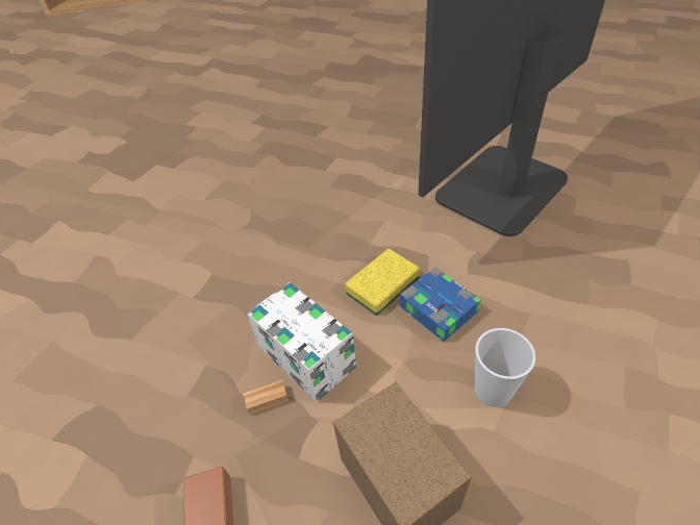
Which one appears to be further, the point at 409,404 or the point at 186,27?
the point at 186,27

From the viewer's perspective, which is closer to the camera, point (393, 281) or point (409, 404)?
point (409, 404)

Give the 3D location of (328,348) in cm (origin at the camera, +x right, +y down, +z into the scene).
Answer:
(-2.4, 10.1, 55.4)

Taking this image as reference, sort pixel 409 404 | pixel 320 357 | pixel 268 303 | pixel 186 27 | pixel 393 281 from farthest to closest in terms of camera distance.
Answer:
pixel 186 27 → pixel 393 281 → pixel 268 303 → pixel 320 357 → pixel 409 404

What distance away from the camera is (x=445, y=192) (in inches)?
33.22

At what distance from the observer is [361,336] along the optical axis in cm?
65.6

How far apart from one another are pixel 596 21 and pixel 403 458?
809mm

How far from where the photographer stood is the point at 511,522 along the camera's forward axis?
0.484m

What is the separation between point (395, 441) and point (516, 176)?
520mm

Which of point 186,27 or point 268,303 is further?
point 186,27

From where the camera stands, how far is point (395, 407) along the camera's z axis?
0.476 m

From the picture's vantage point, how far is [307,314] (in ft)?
1.936

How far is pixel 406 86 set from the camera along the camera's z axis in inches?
44.93

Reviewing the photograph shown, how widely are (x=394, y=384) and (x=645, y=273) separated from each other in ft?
1.532

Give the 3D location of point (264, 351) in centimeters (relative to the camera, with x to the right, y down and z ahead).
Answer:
(-11.6, 12.1, 65.1)

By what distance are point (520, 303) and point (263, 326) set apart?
366mm

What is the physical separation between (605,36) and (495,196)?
0.821 metres

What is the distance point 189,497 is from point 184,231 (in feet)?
1.508

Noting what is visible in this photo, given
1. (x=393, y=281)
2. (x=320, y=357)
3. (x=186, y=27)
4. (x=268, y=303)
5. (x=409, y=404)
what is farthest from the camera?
(x=186, y=27)

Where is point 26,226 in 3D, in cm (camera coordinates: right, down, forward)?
(-56.5, -6.3, 86.8)

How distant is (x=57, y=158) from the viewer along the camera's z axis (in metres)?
1.011

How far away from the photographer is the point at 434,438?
1.482 feet

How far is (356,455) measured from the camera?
44.7 centimetres
